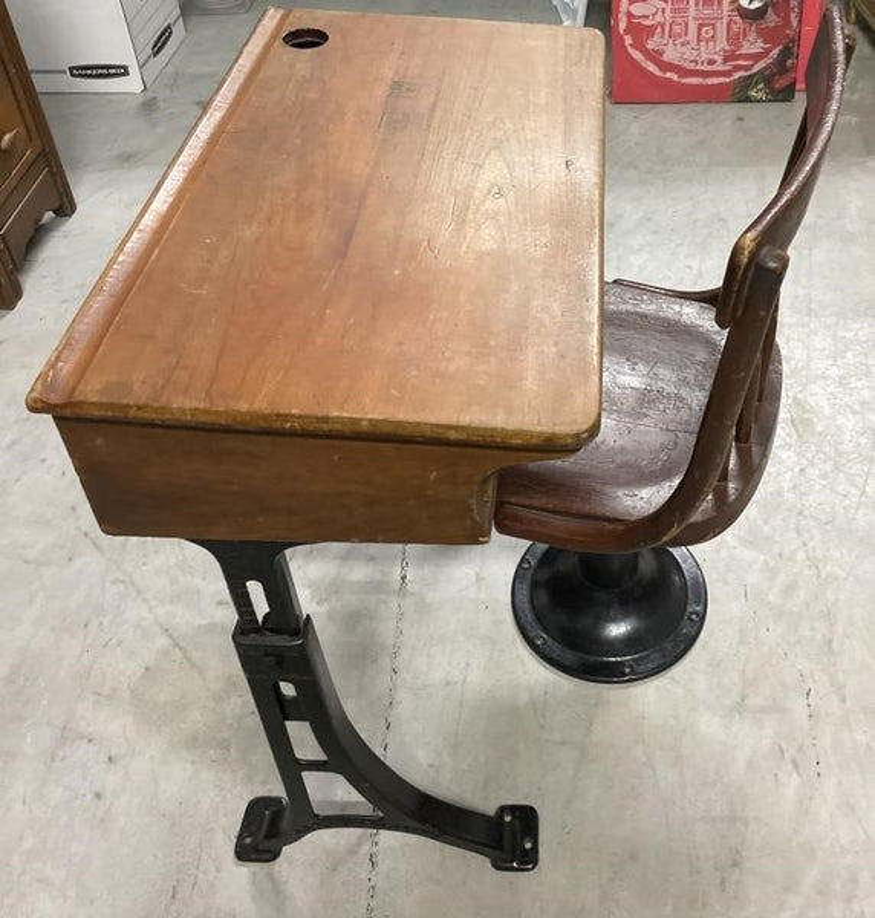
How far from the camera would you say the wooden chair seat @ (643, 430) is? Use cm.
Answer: 142 centimeters.
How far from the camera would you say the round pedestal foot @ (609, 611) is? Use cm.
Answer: 173 centimeters.
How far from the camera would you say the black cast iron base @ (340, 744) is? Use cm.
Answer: 141 centimeters.
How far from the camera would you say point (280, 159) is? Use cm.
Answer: 134 centimeters.
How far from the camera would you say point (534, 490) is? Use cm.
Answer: 135 centimeters.
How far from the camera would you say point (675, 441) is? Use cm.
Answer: 141 centimeters.
